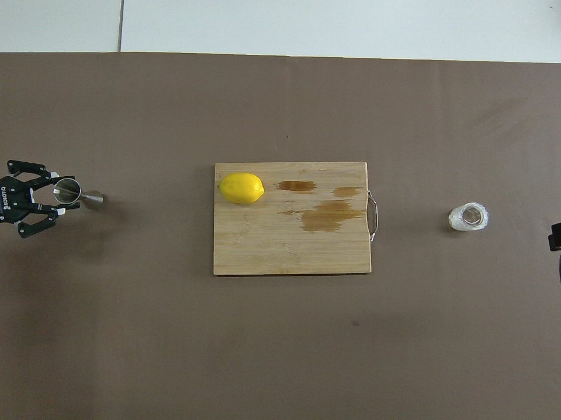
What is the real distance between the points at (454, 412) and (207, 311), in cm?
55.4
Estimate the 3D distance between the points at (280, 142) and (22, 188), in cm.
50.5
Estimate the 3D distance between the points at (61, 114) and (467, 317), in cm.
99.8
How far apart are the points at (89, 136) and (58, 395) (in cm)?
55.0
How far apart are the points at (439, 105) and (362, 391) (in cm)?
65.3
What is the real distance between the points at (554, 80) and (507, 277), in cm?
47.6
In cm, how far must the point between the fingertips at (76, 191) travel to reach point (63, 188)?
2.1
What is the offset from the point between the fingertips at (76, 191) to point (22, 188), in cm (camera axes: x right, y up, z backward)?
-6.7, 0.4, 5.4
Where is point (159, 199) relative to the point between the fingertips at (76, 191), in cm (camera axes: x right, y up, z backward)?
12.1, -1.2, -12.0
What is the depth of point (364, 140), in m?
0.90
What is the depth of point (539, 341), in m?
0.85
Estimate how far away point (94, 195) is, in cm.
87.9
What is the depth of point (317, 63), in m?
0.93
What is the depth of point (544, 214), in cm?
88.7
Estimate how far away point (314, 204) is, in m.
0.86
